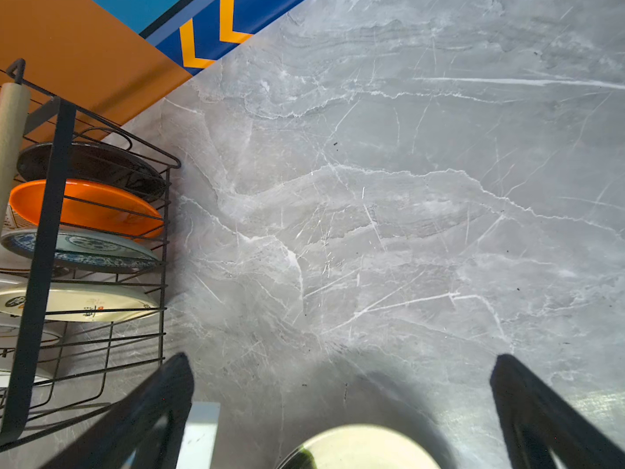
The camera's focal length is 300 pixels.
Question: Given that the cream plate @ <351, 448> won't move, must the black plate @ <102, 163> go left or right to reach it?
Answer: Right

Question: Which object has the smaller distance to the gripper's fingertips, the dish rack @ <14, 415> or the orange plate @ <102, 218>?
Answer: The dish rack

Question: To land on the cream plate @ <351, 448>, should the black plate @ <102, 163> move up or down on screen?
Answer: Down

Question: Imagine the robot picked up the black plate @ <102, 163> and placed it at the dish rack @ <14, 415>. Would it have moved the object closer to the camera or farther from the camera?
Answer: Closer

